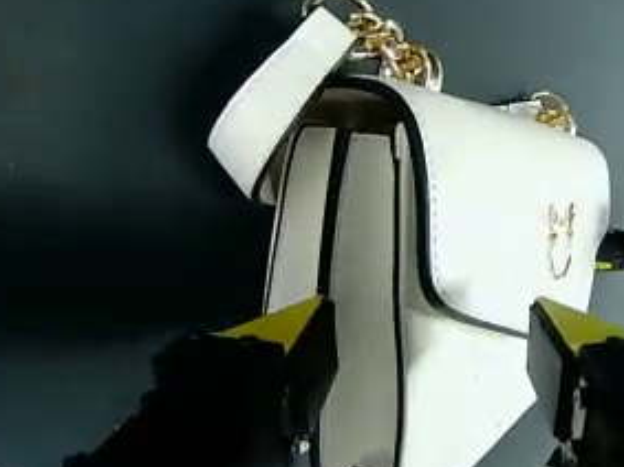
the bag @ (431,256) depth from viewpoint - 10.7 centimetres
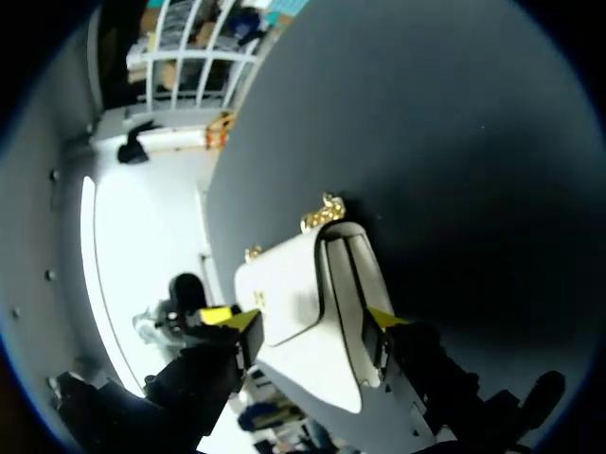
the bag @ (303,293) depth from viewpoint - 12.0 centimetres
